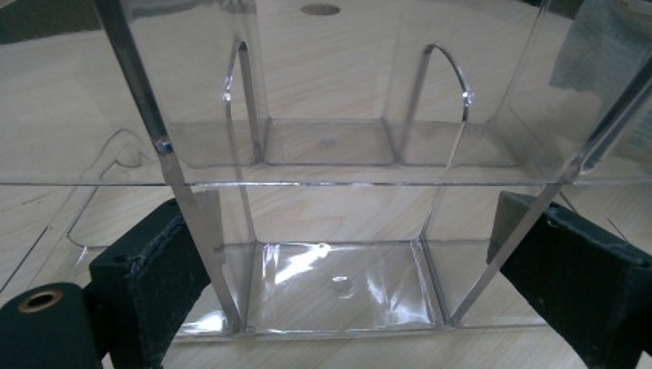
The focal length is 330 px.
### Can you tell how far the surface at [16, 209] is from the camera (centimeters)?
17.0 cm

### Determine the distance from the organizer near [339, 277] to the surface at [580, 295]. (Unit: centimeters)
9.5 cm

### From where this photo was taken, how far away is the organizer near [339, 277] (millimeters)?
148 mm

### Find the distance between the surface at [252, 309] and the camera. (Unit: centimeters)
13.6 cm

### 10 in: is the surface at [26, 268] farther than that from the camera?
no

